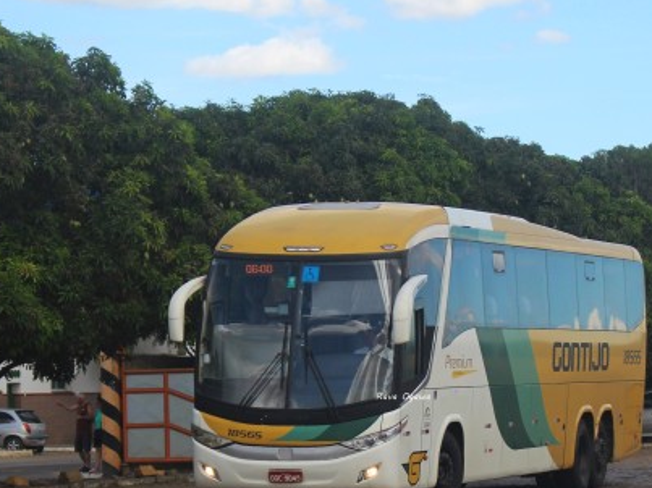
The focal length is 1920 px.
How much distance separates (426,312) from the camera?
2232 centimetres

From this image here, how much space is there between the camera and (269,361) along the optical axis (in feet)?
70.9

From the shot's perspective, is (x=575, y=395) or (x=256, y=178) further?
(x=256, y=178)

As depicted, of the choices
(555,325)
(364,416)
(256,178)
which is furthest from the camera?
(256,178)

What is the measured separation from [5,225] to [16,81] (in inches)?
92.1

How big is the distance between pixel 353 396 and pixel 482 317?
10.9ft

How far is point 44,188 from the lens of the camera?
3007cm

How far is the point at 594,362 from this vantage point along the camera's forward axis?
28.8 meters

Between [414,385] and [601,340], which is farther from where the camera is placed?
[601,340]

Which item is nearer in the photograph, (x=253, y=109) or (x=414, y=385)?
(x=414, y=385)

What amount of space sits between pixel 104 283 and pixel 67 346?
45.3 inches

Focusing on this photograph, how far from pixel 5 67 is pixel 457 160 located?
20691mm

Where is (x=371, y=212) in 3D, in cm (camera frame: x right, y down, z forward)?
(54, -38, 2295)

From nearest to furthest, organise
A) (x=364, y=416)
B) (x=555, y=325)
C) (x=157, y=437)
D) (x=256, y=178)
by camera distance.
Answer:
(x=364, y=416)
(x=555, y=325)
(x=157, y=437)
(x=256, y=178)

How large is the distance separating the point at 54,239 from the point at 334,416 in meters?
9.41

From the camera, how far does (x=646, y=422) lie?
57.3 meters

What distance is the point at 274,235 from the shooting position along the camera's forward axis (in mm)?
22470

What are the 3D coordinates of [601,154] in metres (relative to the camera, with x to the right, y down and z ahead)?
(9.10, -2.97, 63.26)

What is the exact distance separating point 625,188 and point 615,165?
7.26 ft

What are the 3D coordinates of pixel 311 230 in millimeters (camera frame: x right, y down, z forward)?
(-170, -161, 22518)

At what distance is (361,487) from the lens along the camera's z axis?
21.4 m

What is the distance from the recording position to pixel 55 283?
1142 inches

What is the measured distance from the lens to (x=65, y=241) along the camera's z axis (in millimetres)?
29822
